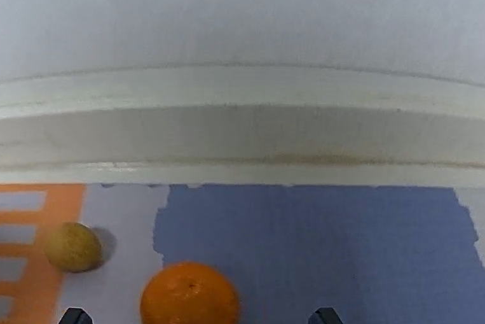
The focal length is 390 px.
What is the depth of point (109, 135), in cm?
24.2
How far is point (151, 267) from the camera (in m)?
0.193
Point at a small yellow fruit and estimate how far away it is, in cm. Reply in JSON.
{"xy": [72, 247], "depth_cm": 18.2}
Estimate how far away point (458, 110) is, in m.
0.222
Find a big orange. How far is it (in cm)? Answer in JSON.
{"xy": [188, 302], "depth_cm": 14.4}
